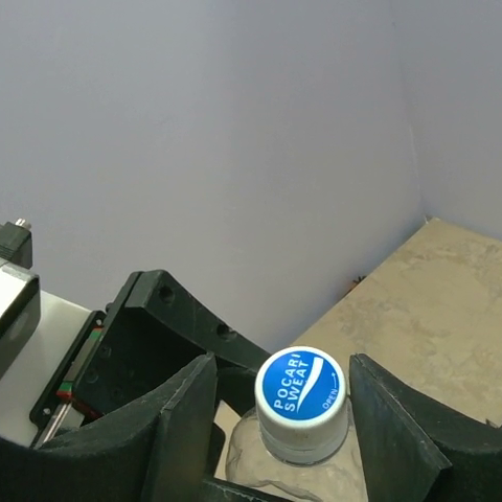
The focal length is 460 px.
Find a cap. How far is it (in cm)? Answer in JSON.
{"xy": [301, 381], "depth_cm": 14.8}
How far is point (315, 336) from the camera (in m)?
0.807
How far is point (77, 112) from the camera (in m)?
0.516
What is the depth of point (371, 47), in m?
0.722
